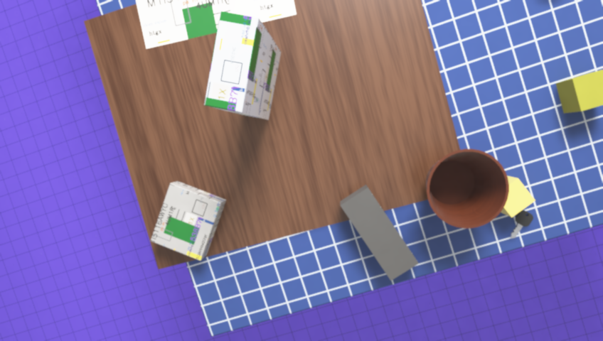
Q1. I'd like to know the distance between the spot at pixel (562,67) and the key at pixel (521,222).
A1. Roughly 20 cm in a straight line.

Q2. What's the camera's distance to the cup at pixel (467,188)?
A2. The camera is 56 cm from the cup at pixel (467,188).

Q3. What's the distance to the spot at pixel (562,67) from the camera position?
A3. It's about 55 cm away.

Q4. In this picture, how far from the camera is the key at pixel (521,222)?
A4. 56 cm.

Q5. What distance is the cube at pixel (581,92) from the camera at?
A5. Estimated at 51 cm.

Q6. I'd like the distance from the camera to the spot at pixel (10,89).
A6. Estimated at 140 cm.

